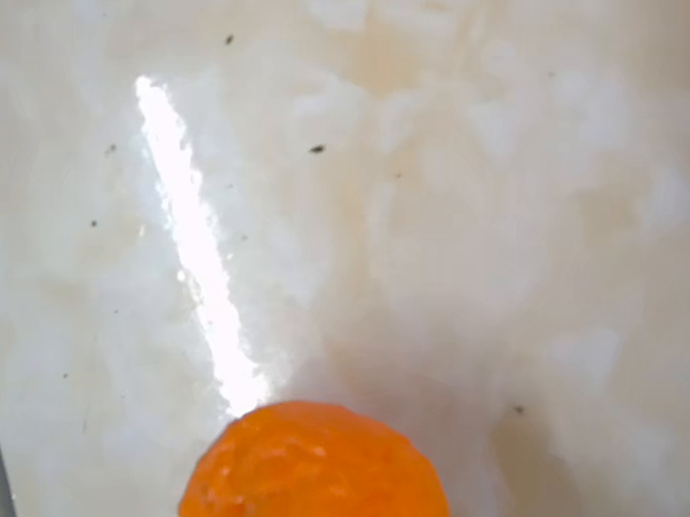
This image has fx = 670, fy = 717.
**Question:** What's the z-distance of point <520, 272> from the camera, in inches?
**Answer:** 5.2 inches.

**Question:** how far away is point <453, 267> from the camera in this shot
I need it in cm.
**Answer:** It's roughly 13.3 centimeters from the lens.

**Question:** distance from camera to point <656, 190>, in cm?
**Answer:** I'd say 12.7 centimeters.

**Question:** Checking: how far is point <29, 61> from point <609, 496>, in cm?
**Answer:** They're about 14.6 centimeters apart.

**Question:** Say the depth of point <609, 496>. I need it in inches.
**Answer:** I'd estimate 5.2 inches.

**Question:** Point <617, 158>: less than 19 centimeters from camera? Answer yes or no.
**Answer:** yes

